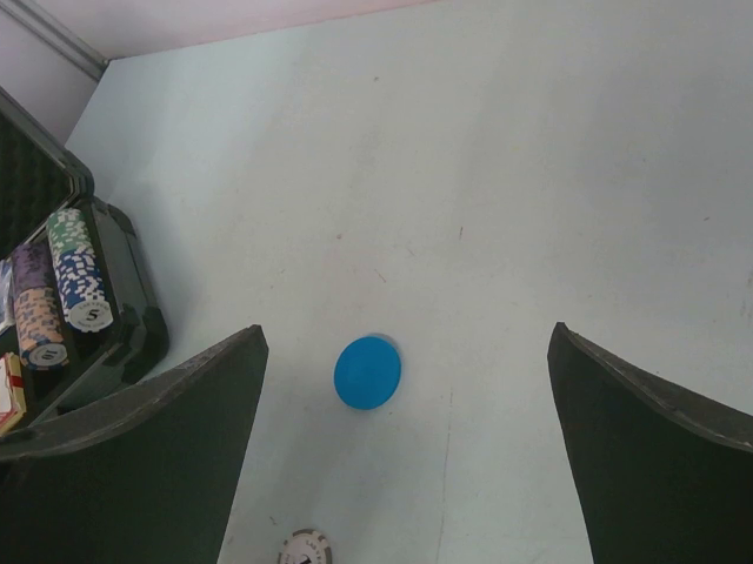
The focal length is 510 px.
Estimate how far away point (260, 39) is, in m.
0.580
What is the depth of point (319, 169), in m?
0.452
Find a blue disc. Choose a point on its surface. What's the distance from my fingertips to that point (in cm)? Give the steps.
Where the fingertips would meet: pixel (404, 339), depth ≈ 14.9 cm
Blue disc: pixel (370, 367), depth ≈ 34.9 cm
Ahead = object depth - fingertip depth = 34.9 - 14.9 = 20.0 cm
Right of the fingertips ≈ -2.6 cm
Down from the fingertips ≈ 4.2 cm
Straight-line distance = √(ahead² + right² + down²) = √(20.0² + (-2.6)² + 4.2²) = 20.6 cm
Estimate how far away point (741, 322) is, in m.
0.265
